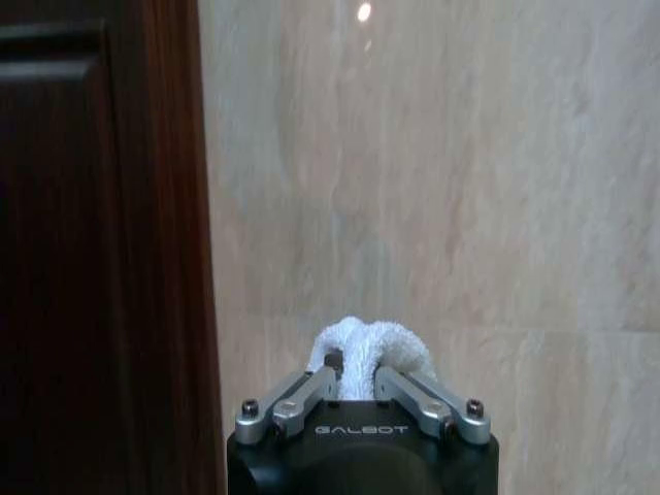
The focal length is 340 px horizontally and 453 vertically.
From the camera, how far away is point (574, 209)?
296mm

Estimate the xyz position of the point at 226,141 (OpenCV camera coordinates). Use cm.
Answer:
(-10.6, -8.3, 33.6)

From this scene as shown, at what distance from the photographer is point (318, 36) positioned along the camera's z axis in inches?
12.19

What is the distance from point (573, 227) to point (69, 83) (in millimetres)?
540

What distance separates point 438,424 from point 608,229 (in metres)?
0.274

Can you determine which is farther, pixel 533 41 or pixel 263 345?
pixel 263 345

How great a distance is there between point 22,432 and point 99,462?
0.141 meters

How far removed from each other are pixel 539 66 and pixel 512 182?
0.246 feet

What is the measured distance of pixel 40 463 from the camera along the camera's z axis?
0.482 m

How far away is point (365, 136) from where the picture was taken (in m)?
0.315

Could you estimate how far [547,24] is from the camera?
0.280 metres

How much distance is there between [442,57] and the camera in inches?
11.65

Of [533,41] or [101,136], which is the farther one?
[101,136]

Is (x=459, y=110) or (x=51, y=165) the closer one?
(x=459, y=110)

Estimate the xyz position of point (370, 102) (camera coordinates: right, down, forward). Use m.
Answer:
(0.036, -0.104, 0.311)

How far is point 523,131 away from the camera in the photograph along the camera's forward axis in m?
0.294

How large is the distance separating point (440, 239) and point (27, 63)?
48.8cm

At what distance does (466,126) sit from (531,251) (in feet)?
0.342

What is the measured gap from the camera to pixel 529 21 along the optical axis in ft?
0.924

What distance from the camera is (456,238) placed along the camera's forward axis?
315mm

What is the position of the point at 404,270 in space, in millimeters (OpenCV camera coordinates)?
(70, 13, 325)
